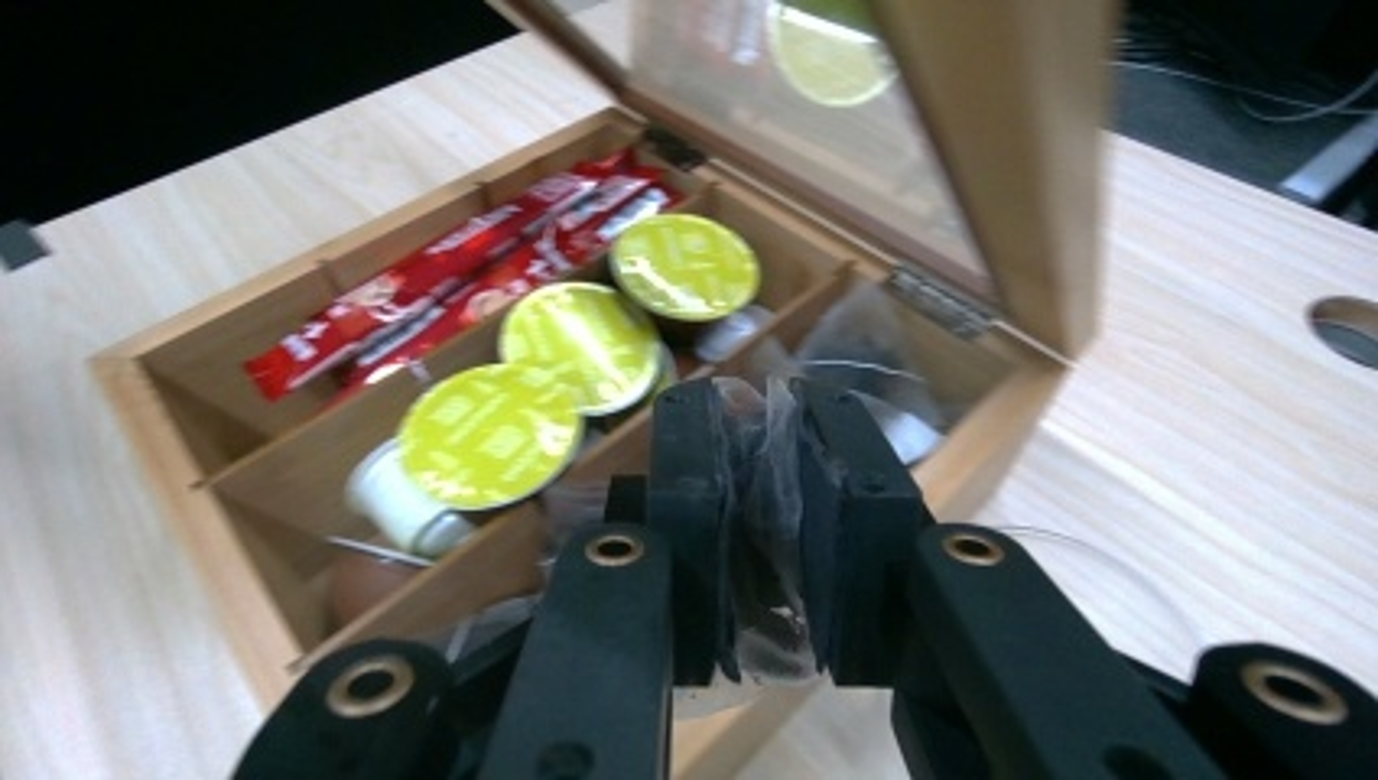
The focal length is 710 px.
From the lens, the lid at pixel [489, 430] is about 20.2 centimeters away.
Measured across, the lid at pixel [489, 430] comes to 5.0 centimeters.
